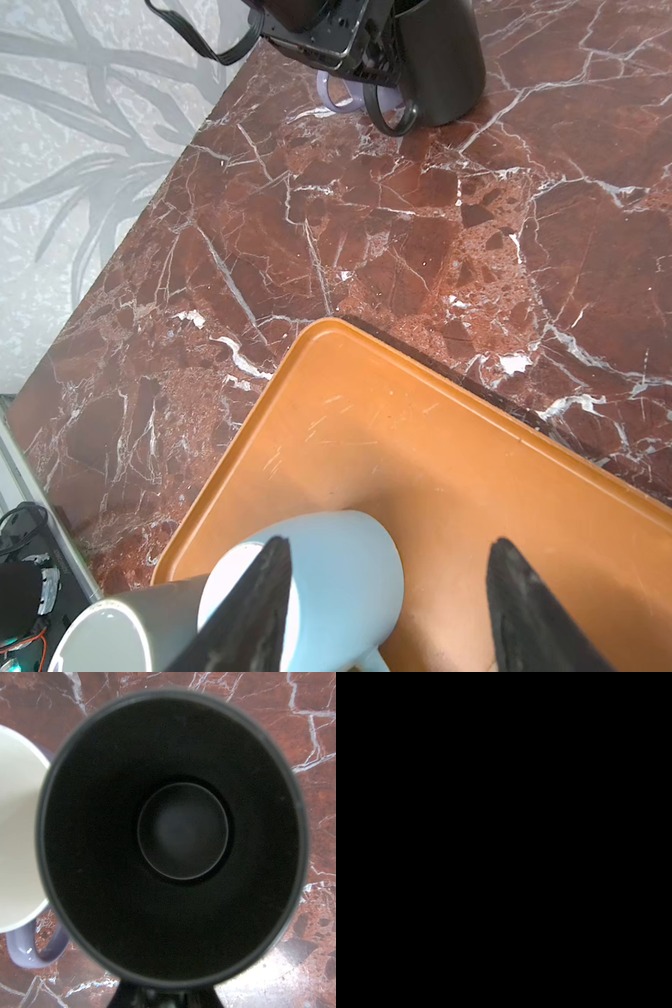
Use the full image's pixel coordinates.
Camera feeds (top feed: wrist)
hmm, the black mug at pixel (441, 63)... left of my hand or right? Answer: right
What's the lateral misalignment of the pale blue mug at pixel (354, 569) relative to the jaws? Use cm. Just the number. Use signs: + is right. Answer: -1.3
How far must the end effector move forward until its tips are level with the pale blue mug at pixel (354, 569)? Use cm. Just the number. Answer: 7.1
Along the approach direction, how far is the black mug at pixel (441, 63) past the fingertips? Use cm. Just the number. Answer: 31.3
